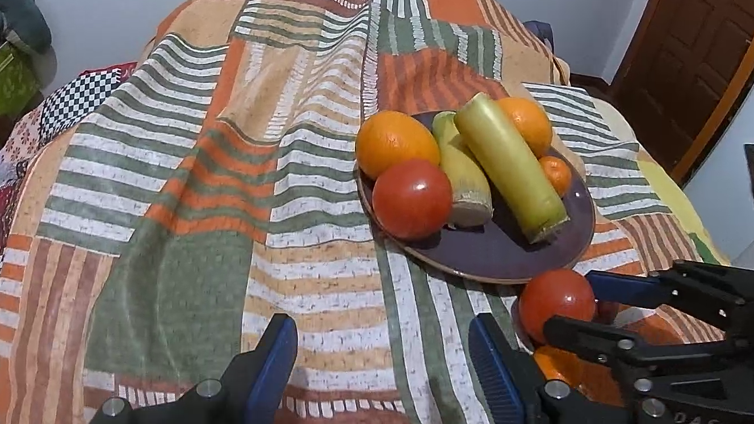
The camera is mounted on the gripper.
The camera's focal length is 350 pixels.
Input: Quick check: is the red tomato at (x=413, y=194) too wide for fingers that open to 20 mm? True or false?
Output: true
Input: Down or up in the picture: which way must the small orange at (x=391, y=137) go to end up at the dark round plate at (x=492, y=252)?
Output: down
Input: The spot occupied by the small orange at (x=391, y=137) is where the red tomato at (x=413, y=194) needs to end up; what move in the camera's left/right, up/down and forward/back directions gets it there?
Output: left by 12 mm / up by 42 mm / forward by 32 mm
